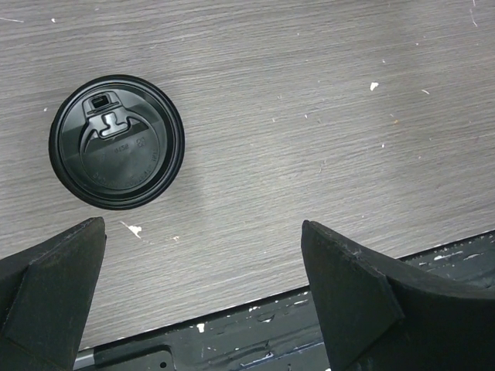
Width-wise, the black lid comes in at 3.7in.
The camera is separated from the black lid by 9.3in.
